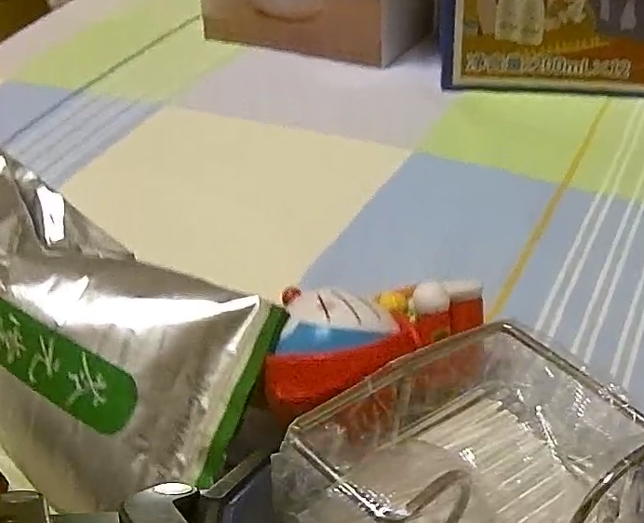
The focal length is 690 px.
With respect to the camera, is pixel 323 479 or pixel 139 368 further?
pixel 139 368

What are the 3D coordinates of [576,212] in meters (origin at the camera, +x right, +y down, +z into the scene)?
(0.103, -0.021, 0.270)

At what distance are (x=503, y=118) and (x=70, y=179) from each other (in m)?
0.214

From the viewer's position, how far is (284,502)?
0.122 meters

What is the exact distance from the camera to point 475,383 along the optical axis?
141 millimetres

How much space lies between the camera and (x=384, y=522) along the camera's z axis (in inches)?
4.48

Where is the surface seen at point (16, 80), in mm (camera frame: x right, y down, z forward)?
(-209, -119, 425)

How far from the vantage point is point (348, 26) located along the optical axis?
37.4 centimetres

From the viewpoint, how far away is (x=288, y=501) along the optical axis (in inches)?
4.79

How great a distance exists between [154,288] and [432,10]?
11.01 inches

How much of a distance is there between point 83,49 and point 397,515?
424 millimetres

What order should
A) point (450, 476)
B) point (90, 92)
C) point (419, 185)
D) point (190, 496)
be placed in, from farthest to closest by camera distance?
point (90, 92) > point (419, 185) > point (450, 476) > point (190, 496)

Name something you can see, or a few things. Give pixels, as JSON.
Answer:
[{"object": "clear glass cup", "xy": [465, 492]}]

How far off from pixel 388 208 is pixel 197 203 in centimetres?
8.3

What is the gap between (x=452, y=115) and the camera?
1.103 ft

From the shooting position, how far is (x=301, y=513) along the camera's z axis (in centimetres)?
12.0

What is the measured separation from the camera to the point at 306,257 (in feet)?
0.869

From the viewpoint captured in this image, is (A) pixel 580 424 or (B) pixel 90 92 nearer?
(A) pixel 580 424
